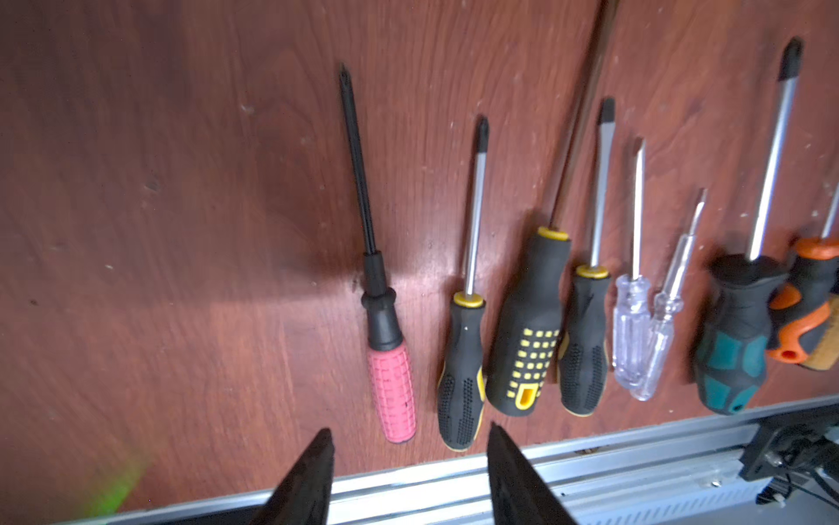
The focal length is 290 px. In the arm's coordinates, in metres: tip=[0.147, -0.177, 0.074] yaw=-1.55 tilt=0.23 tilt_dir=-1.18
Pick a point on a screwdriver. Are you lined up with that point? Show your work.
Screwdriver: at (729, 359)
Where the gripper would land: (393, 341)
Gap right in the image ≈ 0.206 m
Gap up in the image ≈ -0.036 m
Image right, in the arm's axes = (cos(yaw), sin(yaw)) = (cos(-1.55), sin(-1.55)) = (0.021, -1.000)
Image up, in the arm's axes = (-sin(yaw), cos(yaw)) = (1.000, 0.021)
Move = gap right × image right + gap up × image up = 0.206 × (0.021, -1.000) + (-0.036) × (1.000, 0.021) = (-0.032, -0.207) m
New position = tip + move = (0.147, -0.177) + (-0.032, -0.207) = (0.115, -0.384) m
Distance to move = √((-0.032)² + (-0.207)²) = 0.209 m
Lined up (within 0.02 m)? 0.209 ≥ 0.02, so no
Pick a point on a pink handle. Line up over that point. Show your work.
Pink handle: at (389, 363)
Where the gripper would land: (393, 341)
Gap right in the image ≈ -0.003 m
Gap up in the image ≈ -0.010 m
Image right, in the arm's axes = (cos(yaw), sin(yaw)) = (cos(-1.55), sin(-1.55)) = (0.021, -1.000)
Image up, in the arm's axes = (-sin(yaw), cos(yaw)) = (1.000, 0.021)
Move = gap right × image right + gap up × image up = -0.003 × (0.021, -1.000) + (-0.010) × (1.000, 0.021) = (-0.010, 0.003) m
New position = tip + move = (0.147, -0.177) + (-0.010, 0.003) = (0.137, -0.174) m
Distance to move = √((-0.010)² + 0.003²) = 0.010 m
Lined up to begin with (within 0.02 m)? 0.010 < 0.02, so yes
